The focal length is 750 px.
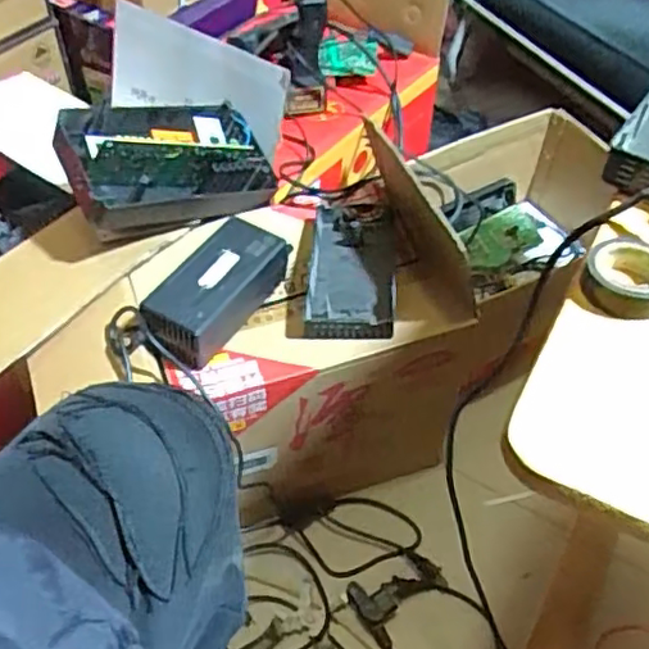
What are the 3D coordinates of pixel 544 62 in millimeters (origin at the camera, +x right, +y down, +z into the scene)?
(368, -439, 1267)

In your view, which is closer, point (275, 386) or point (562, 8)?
point (275, 386)

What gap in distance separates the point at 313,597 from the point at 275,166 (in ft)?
1.651

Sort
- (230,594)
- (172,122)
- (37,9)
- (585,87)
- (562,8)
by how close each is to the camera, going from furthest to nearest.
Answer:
(585,87) > (562,8) > (37,9) > (172,122) > (230,594)

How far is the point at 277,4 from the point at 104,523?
3.338 feet

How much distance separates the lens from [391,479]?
0.954m

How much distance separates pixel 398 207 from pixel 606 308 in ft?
1.448

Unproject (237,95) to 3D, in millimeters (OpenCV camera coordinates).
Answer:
(-101, -266, 876)

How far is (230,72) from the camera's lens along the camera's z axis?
86.3 cm

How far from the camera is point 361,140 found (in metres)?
0.978

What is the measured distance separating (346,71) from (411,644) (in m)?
0.748

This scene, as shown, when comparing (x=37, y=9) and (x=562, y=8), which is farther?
(x=562, y=8)

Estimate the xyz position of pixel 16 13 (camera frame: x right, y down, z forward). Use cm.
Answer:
(-40.9, -41.2, 100.0)

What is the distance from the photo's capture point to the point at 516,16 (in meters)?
1.226

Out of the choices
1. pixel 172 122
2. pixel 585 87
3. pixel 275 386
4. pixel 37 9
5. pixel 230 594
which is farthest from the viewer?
pixel 585 87

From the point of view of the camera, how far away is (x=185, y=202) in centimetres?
78.5

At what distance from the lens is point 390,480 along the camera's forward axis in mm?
954

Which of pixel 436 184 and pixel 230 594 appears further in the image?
pixel 436 184

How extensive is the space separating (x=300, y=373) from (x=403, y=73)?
0.550 m

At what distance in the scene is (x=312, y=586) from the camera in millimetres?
856

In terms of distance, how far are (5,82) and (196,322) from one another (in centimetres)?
56.8

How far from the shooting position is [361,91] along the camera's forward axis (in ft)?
3.421

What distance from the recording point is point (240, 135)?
2.821ft
